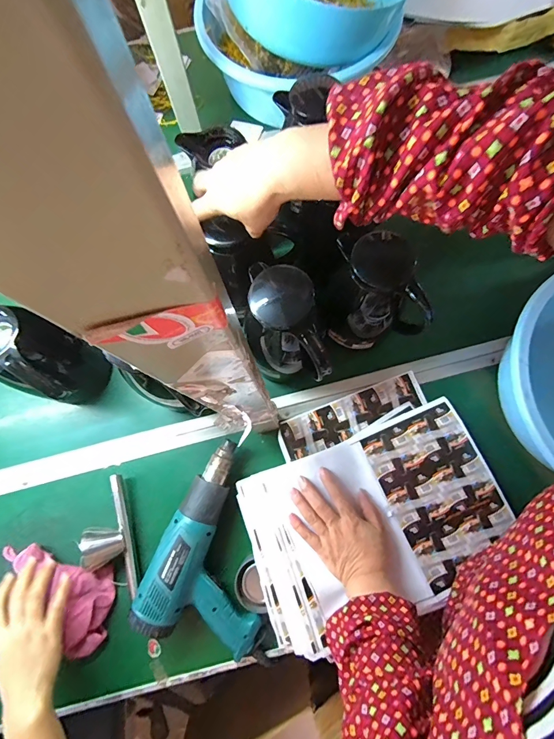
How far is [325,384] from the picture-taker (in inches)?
24.99

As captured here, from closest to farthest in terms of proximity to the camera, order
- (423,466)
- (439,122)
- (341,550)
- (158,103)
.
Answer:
1. (439,122)
2. (341,550)
3. (423,466)
4. (158,103)

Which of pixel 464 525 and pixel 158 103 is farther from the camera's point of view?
pixel 158 103

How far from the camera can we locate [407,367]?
0.631m

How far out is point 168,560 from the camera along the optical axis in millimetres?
503

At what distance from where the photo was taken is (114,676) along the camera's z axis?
1.769ft

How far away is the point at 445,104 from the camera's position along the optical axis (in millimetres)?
253

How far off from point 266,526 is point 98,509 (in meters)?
0.288

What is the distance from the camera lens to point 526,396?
1.565 feet

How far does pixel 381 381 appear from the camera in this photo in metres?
0.623

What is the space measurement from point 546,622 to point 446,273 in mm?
499

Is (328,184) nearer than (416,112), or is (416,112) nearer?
(416,112)

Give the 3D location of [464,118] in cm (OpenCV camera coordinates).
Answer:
(12.6, -16.9, 24.0)

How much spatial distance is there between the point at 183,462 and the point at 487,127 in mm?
584

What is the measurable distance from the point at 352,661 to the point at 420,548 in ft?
0.635

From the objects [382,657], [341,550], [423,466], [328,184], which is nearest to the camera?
[328,184]

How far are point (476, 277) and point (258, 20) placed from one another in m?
0.551

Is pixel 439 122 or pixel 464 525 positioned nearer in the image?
pixel 439 122

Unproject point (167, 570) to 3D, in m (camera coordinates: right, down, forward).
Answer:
(-0.154, 0.282, 0.501)

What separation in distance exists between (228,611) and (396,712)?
27.9 cm

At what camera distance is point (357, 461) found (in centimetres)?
56.6

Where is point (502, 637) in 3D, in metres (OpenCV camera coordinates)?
(0.159, 0.188, 0.251)

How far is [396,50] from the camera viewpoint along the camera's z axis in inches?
31.59
